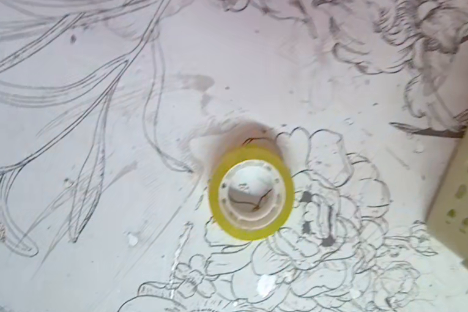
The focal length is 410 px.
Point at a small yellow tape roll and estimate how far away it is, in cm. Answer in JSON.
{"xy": [251, 185], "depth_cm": 23.9}
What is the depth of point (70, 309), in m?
0.23
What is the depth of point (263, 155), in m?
0.22
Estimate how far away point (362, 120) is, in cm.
24.7
